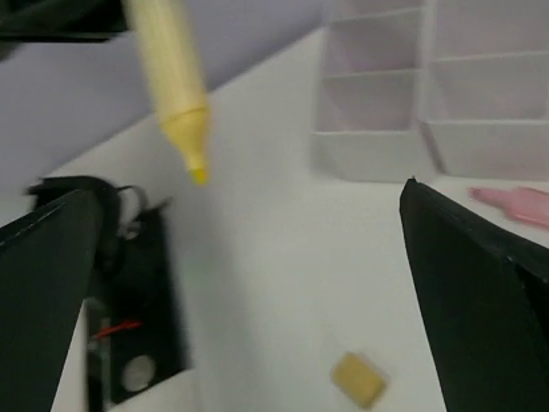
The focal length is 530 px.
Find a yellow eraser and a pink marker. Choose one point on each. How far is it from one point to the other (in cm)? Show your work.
Yellow eraser: pixel (355, 378), depth ≈ 36.1 cm
Pink marker: pixel (529, 206), depth ≈ 38.3 cm
Difference in the image plane ≈ 17.5 cm
Depth difference = 38.3 - 36.1 = 2.2 cm
Straight-line distance = sqrt(difference in the image plane^2 + depth difference^2) = sqrt(17.5^2 + 2.2^2) = 17.6 cm
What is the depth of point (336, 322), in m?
0.404
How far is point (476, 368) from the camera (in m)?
0.098
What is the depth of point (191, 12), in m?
0.665
